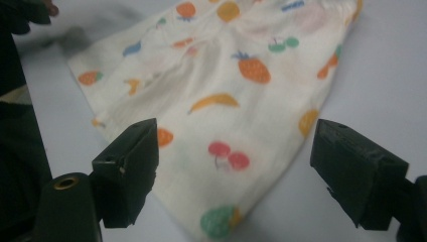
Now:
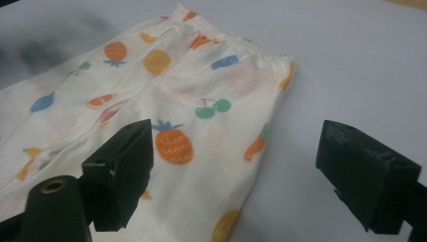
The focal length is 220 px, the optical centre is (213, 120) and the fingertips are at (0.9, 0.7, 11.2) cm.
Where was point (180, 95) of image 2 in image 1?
[253, 35]
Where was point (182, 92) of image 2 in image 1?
[255, 32]
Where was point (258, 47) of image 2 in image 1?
out of view
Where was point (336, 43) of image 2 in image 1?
out of view
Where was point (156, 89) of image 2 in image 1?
[233, 30]
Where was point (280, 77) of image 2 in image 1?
[346, 15]
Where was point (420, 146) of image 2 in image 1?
out of view
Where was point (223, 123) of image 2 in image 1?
[293, 55]
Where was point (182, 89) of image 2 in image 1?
[255, 29]
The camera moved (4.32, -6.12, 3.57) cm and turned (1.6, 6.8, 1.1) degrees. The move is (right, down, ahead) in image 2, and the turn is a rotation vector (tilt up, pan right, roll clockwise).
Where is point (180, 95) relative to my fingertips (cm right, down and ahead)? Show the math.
In image 1: (253, 35)
Lens distortion: small
Corrected for the turn = (253, 35) rotated by (-1.6, -6.8, -1.1) degrees = (225, 43)
Shift in y = 43 - 95 = -52 px
Pixels from centre = 43 - 120 = -77 px
Depth = (focal length · move down - pixels from centre · move ahead) / shift = (220 · (-6.12) - (-77) · 3.57) / (-52) = (-1346.4 - (-274.89)) / (-52) = -1071.51 / (-52) = 20.6 cm
Right of the camera = (x - centre x) · depth / focal length = (180 - 213) · 20.6 / 220 = -3.1 cm
Down from the camera = (y - centre y) · depth / focal length = (95 - 120) · 20.6 / 220 = -2.3 cm
Offset = (right, down, depth) - fingertips = (-3.1, -2.3, 20.6) - (0.9, 0.7, 11.2) = (-4.0, -3.0, 9.4) cm
Is that point where the fingertips would close? no
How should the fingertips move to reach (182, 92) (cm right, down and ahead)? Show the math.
In image 1: (255, 32)
Lens distortion: small
Corrected for the turn = (255, 32) rotated by (-1.6, -6.8, -1.1) degrees = (227, 40)
Shift in y = 40 - 92 = -52 px
Pixels from centre = 40 - 120 = -80 px
Depth = (focal length · move down - pixels from centre · move ahead) / shift = (220 · (-6.12) - (-80) · 3.57) / (-52) = (-1346.4 - (-285.6)) / (-52) = -1060.8 / (-52) = 20.4 cm
Right of the camera = (x - centre x) · depth / focal length = (182 - 213) · 20.4 / 220 = -2.9 cm
Down from the camera = (y - centre y) · depth / focal length = (92 - 120) · 20.4 / 220 = -2.6 cm
Offset = (right, down, depth) - fingertips = (-2.9, -2.6, 20.4) - (0.9, 0.7, 11.2) = (-3.8, -3.3, 9.2) cm
Is that point where the fingertips would close? no
